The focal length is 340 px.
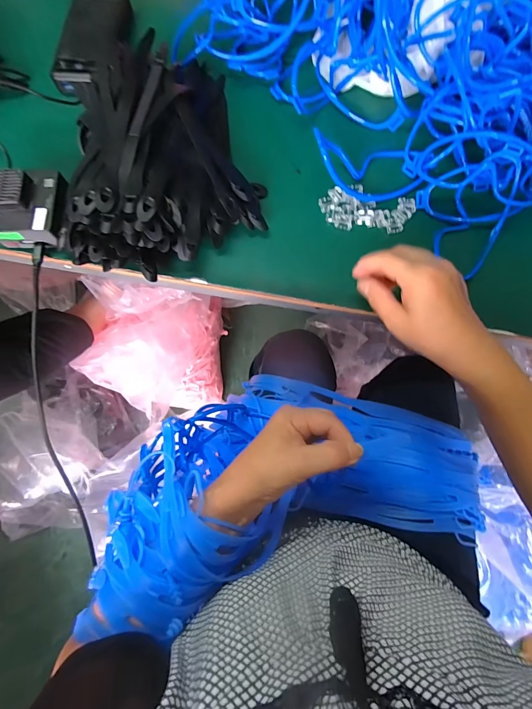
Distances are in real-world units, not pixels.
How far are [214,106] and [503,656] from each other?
0.594 metres

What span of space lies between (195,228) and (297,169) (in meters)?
0.153

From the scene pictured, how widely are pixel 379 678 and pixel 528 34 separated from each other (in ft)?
1.990

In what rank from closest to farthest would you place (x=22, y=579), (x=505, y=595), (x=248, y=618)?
(x=248, y=618) → (x=505, y=595) → (x=22, y=579)

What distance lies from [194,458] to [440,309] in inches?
14.39

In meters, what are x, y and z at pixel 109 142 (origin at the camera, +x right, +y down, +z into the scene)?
(-0.151, -0.206, 0.331)

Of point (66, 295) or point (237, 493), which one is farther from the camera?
point (66, 295)

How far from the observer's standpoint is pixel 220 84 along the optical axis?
1.440ft

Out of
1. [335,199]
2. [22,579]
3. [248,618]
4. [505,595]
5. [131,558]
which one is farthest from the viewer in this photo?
[22,579]

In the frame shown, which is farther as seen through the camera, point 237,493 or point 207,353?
point 207,353

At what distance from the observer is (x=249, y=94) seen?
0.436 metres

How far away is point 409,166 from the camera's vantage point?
1.319 ft

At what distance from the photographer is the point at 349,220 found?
388 mm

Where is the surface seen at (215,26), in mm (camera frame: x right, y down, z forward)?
(-61, -400, 415)

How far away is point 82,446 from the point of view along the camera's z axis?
2.770ft

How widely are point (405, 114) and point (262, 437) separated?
1.362 feet

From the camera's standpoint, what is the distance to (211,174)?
362 millimetres

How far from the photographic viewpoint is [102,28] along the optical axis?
0.420 m

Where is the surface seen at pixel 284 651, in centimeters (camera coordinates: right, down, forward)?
(1.2, 20.5, 23.6)

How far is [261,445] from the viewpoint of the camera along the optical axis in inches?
11.01

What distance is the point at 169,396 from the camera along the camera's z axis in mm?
731

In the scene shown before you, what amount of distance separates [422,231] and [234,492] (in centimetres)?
33.6

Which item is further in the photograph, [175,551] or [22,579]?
[22,579]
